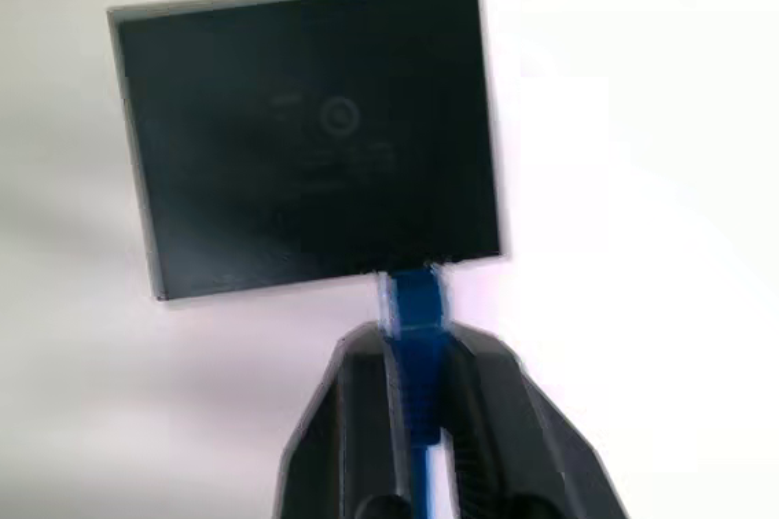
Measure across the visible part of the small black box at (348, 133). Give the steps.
Actual size ≈ 5.2 cm
Endpoints: (132, 155), (488, 119)
Size in the image = √((488 − 132)² + (155 − 119)²) = 358 px
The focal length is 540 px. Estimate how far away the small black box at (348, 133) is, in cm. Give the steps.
Depth = focal length × actual size / size in the image = 540 × 5.2 / 358 = 7.8 cm
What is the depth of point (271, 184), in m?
0.08
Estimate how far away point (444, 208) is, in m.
0.08
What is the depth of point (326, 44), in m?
0.08
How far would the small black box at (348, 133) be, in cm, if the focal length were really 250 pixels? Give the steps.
Depth = focal length × actual size / size in the image = 250 × 5.2 / 358 = 3.6 cm
